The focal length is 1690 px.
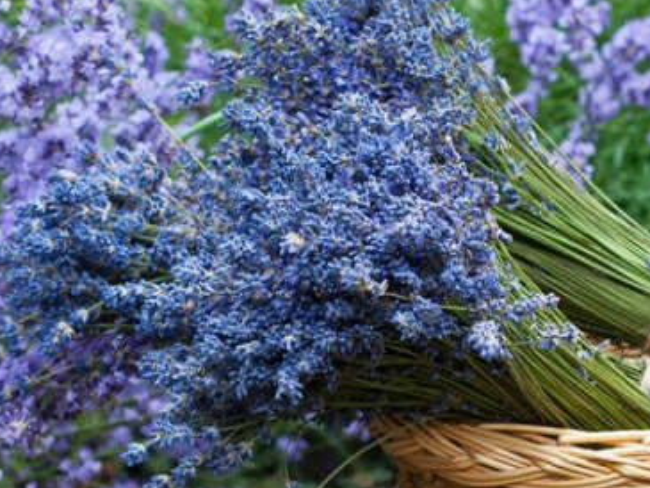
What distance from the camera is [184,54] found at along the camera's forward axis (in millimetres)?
3879

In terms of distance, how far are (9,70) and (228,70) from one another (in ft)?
1.82

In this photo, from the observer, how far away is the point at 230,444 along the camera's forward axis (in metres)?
2.07

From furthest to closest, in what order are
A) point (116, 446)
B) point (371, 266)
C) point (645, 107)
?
point (645, 107), point (116, 446), point (371, 266)

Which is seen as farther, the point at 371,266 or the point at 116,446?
the point at 116,446

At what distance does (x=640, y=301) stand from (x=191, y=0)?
1.63 meters

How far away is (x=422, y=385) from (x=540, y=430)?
16cm

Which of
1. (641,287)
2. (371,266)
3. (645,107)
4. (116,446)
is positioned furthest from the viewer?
(645,107)

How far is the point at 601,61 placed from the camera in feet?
10.7

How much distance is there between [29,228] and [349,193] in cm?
52

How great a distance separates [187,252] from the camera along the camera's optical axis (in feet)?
7.00

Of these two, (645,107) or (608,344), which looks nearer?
(608,344)

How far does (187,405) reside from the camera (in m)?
2.05

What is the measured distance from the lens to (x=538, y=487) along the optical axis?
2.03 meters

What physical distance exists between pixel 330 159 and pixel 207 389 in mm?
310

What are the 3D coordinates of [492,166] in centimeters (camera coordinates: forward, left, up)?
(223, -22, 10)

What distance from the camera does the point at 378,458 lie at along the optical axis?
378 centimetres

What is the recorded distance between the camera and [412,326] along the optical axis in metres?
1.88

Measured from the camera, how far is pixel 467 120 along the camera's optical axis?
83.6 inches

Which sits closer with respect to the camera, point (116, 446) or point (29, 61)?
point (29, 61)

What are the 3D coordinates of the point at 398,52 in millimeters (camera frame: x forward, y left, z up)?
(2137, -92, 241)

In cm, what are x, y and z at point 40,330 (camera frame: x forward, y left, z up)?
(224, 38, -11)

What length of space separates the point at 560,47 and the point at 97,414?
1.08m
